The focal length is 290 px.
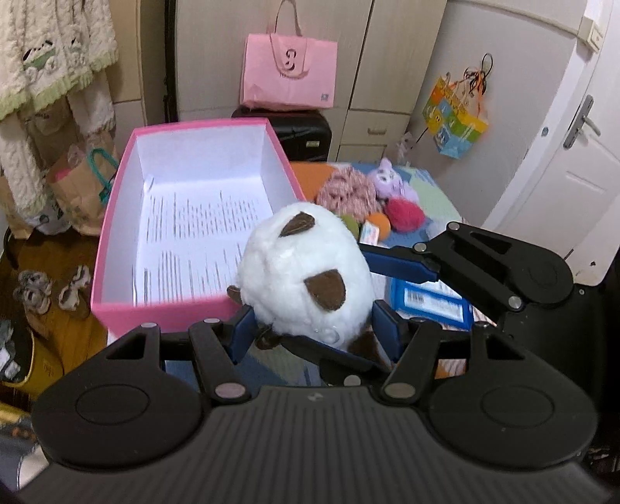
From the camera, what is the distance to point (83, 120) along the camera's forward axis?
78.9 centimetres

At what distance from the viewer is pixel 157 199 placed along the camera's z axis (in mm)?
403

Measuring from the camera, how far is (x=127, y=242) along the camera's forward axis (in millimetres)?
293

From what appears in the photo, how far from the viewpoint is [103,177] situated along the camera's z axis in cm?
84.8

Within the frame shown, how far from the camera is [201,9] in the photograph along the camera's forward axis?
683 millimetres

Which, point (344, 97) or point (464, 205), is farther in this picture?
point (344, 97)

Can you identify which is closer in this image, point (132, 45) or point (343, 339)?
point (343, 339)

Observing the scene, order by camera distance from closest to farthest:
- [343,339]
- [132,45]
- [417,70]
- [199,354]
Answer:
[199,354] < [343,339] < [132,45] < [417,70]

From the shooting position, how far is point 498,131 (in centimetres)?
79.4

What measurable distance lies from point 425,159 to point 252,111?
2.633 feet

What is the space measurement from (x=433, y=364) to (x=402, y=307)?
277 millimetres

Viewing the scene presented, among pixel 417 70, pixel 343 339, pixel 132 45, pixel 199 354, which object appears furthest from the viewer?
pixel 417 70

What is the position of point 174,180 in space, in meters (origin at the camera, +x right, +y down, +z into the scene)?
(-0.224, -0.096, 0.425)

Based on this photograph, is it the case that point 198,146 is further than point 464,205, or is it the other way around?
point 464,205

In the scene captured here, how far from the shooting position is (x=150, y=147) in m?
0.37

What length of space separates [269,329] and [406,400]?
98 mm

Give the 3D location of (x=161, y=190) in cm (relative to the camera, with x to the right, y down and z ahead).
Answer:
(-24.3, -7.8, 41.7)

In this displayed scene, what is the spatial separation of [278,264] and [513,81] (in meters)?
1.03

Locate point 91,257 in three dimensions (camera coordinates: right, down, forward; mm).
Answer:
(-978, 78, 1000)

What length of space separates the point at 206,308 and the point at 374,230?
0.25 meters

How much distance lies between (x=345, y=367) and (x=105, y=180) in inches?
43.23

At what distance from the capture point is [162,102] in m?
1.10

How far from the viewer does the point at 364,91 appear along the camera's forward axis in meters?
1.12
